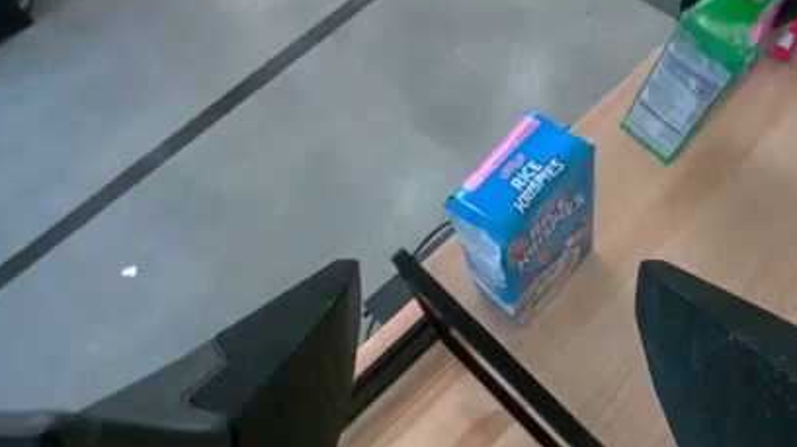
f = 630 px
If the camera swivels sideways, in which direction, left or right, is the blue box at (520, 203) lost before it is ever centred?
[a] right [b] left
b
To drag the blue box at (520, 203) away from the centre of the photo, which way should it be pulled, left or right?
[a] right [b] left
a
